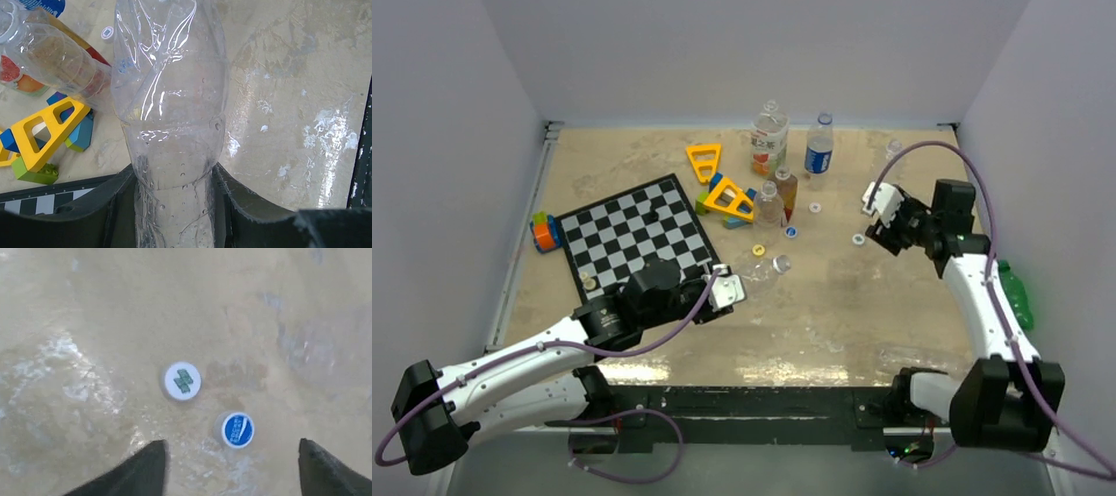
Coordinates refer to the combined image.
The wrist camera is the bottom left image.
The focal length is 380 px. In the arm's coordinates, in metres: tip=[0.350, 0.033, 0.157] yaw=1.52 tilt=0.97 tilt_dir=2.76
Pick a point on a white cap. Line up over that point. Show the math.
White cap: at (183, 380)
Where the gripper would land: (145, 430)
Gap right in the picture: about 0.025 m
Gap up in the picture: about 0.037 m
Picture right, in the arm's axes = (cos(yaw), sin(yaw)) = (cos(1.52), sin(1.52)) = (0.051, 0.999)
Picture up, in the arm's axes = (-sin(yaw), cos(yaw)) = (-0.999, 0.051)
Move = gap right * picture right + gap up * picture up = 0.025 * (0.051, 0.999) + 0.037 * (-0.999, 0.051) = (-0.036, 0.027) m
Goal = tip + move = (0.350, 0.033) + (-0.036, 0.027) = (0.314, 0.060) m
Distance to move = sqrt((-0.036)^2 + 0.027^2) = 0.045 m
Lined up before moving (within 0.02 m)? 0.045 >= 0.02, so no
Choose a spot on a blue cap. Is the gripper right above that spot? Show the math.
Blue cap: at (237, 430)
Where the gripper would land: (145, 430)
Gap right in the picture: about 0.070 m
Gap up in the picture: about -0.001 m
Picture right, in the arm's axes = (cos(yaw), sin(yaw)) = (cos(1.52), sin(1.52)) = (0.051, 0.999)
Picture up, in the arm's axes = (-sin(yaw), cos(yaw)) = (-0.999, 0.051)
Move = gap right * picture right + gap up * picture up = 0.070 * (0.051, 0.999) + (-0.001) * (-0.999, 0.051) = (0.005, 0.070) m
Goal = tip + move = (0.350, 0.033) + (0.005, 0.070) = (0.355, 0.103) m
Distance to move = sqrt(0.005^2 + 0.070^2) = 0.070 m
Lined up (within 0.02 m)? 0.070 >= 0.02, so no
